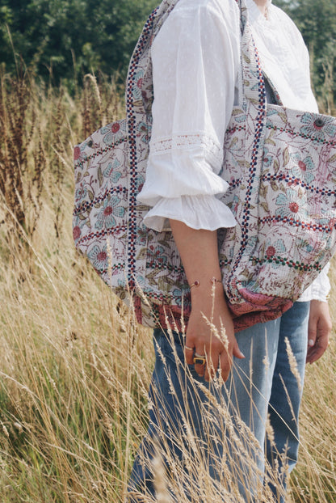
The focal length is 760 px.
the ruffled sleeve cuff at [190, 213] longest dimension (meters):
0.15
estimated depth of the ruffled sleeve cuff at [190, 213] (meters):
1.35
